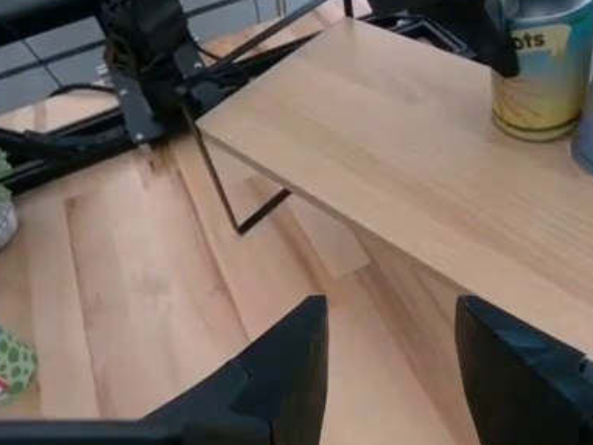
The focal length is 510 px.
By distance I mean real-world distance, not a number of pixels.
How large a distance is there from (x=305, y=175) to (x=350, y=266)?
0.494 feet

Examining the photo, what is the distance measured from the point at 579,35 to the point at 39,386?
512 millimetres

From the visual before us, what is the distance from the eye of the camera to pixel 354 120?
0.40m

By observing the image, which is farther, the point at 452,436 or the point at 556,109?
the point at 452,436

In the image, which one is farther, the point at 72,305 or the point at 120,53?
the point at 120,53

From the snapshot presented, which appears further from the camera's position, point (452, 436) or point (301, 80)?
point (301, 80)

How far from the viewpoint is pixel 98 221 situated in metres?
0.60

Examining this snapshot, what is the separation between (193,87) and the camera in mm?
646

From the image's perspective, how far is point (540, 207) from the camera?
31.5cm

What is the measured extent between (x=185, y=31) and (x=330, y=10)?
0.915 ft

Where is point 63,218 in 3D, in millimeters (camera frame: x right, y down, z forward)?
(-267, -4, 613)

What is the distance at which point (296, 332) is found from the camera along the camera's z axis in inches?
3.36

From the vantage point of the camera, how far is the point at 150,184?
2.044 ft

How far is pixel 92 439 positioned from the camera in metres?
0.04

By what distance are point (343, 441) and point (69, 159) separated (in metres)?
0.47

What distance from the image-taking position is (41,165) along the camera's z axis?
64.5 centimetres

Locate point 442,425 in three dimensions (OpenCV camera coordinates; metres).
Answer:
(0.115, 0.159, 0.383)
